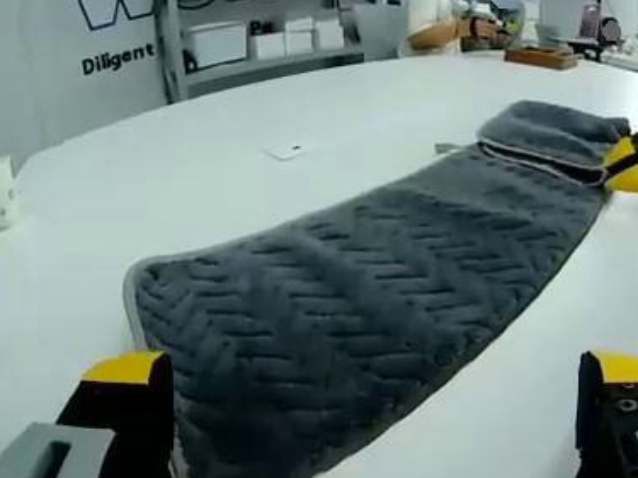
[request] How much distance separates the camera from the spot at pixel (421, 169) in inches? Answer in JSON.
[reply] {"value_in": 13.5}
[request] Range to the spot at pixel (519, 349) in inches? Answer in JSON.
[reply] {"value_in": 6.7}
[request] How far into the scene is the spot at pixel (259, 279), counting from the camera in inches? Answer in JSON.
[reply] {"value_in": 8.9}
